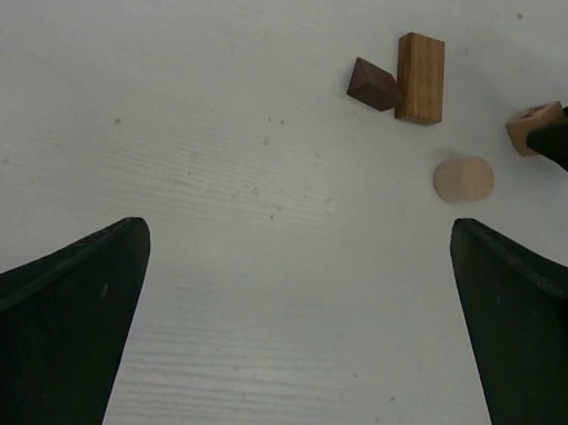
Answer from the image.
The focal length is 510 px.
gripper needs to line up with the held cube at (532, 124) — move left or right?
right

Which sideways direction should the gripper take to stay clear of the cylinder?
left

So if the arm pushes the gripper 460 millimeters forward, do the fingertips end up past the held cube at (532, 124) or not?
yes

Would the fingertips undershoot the level of the cylinder were the gripper moved 74 millimeters forward along its axis?
yes

